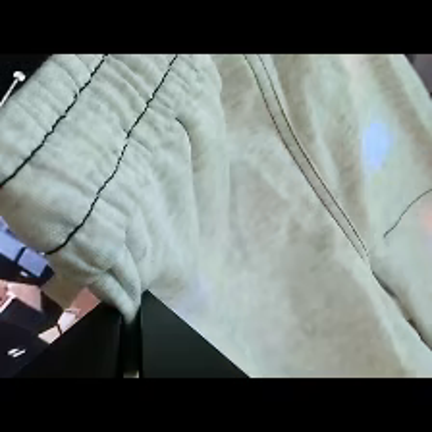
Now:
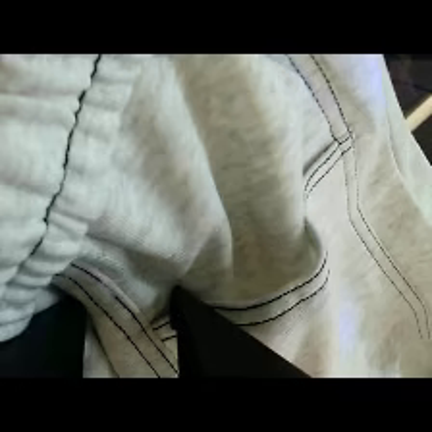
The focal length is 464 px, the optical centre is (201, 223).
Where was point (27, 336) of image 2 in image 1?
on the gripper
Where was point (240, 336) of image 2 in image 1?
on the gripper
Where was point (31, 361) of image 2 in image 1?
on the gripper
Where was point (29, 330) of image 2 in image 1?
on the gripper
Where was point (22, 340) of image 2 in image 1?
on the gripper
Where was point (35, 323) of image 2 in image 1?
on the gripper
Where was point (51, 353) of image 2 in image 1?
on the gripper
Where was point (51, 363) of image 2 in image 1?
on the gripper
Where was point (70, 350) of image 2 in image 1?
on the gripper
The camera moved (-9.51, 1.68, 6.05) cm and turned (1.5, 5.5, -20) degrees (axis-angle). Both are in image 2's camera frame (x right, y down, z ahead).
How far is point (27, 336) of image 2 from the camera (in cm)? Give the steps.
In image 1: it moves with the camera, so can't triangulate
Depth by eye ≈ 11.7 cm
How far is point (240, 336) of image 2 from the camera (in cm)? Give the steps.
In image 1: it moves with the camera, so can't triangulate
Depth by eye ≈ 12.1 cm
